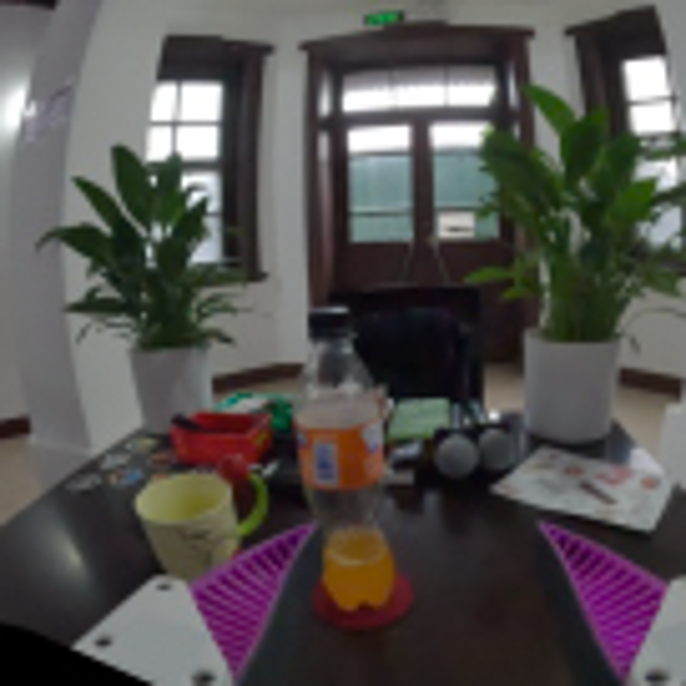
the red container @ <219, 441> camera distance - 0.6 m
the doorway @ <416, 158> camera distance - 3.4 m
d(the red container @ <219, 441>, the plastic bottle @ <360, 567>) - 0.3 m
point <385, 315> to the doorway @ <416, 158> dist - 2.8 m
